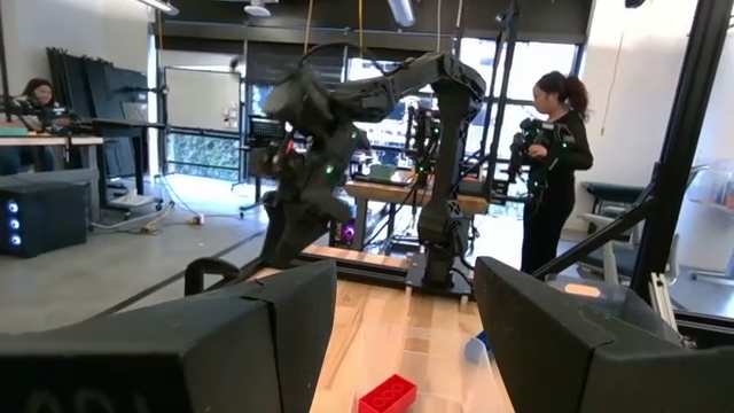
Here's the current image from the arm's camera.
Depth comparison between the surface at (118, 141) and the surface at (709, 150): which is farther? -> the surface at (118, 141)
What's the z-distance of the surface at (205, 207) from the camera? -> 4.29 meters
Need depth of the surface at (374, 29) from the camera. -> 4.23 meters
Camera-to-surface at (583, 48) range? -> 3.84 meters
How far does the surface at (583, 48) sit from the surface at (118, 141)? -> 5.02 meters
